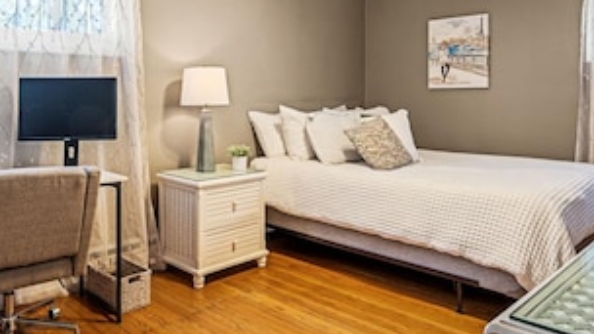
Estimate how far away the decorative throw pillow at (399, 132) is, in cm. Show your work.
Endpoints: (385, 113), (418, 161)
True span ≈ 43.7 cm
Span in pixels = √((418 − 385)² + (161 − 113)²) = 58 px
Focal length ≈ 510 px
Distance = focal length × true span / span in pixels = 510 × 43.7 / 58 = 384.3 cm
